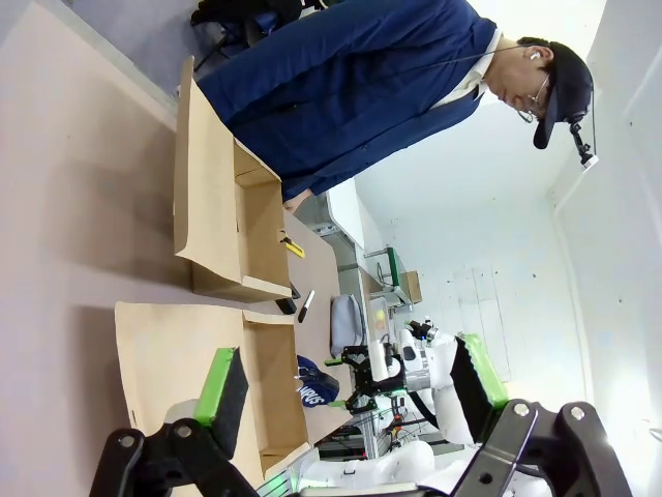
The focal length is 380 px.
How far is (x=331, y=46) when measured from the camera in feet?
2.044

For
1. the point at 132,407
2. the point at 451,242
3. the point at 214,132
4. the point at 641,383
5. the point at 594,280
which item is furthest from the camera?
the point at 451,242

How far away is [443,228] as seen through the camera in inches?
152.06

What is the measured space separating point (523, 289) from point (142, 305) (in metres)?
3.739

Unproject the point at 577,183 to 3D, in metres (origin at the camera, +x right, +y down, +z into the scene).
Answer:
(2.411, -0.685, 3.071)

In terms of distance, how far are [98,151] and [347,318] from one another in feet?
3.003

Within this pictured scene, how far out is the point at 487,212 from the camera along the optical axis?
3.783m

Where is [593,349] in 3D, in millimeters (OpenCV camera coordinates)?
(2539, 923, 2927)

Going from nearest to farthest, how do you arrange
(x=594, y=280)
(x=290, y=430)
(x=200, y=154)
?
(x=200, y=154), (x=290, y=430), (x=594, y=280)

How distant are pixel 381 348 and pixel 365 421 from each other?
1.470 meters

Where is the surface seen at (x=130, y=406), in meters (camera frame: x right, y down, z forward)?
(-0.184, 0.140, 0.292)

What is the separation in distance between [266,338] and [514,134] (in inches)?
120.45

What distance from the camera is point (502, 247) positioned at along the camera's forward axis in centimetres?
361.8

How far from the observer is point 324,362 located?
3.283 ft

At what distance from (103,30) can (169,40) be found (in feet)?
1.692

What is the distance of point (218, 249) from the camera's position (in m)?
0.442

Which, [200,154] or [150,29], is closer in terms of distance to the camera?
[200,154]

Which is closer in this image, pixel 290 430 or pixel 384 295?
pixel 290 430

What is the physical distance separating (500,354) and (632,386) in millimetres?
1357

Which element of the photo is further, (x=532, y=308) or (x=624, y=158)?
(x=532, y=308)

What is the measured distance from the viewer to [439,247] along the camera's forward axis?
380.6 centimetres

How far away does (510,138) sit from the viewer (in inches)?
115.90

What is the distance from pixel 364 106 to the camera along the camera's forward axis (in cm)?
74.3
